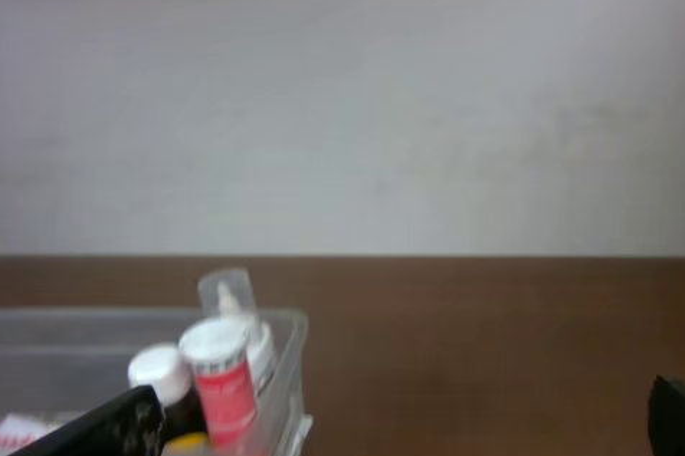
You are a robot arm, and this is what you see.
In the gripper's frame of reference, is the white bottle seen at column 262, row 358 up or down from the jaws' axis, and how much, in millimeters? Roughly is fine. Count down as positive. 118
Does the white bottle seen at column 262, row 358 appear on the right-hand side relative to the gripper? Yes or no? no
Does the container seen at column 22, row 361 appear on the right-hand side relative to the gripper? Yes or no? no
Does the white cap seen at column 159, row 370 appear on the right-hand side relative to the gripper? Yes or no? no
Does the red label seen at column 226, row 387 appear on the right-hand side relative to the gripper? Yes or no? no
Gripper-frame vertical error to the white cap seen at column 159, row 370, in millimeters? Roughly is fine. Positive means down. 103
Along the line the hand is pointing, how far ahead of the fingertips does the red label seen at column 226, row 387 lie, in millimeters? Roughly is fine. 111
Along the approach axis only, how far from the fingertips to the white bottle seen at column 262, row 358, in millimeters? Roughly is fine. 163
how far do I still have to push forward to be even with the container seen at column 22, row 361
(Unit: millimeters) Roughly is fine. 222
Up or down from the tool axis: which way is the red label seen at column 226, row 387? down
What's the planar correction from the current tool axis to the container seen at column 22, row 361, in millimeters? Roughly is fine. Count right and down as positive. (-294, 171)
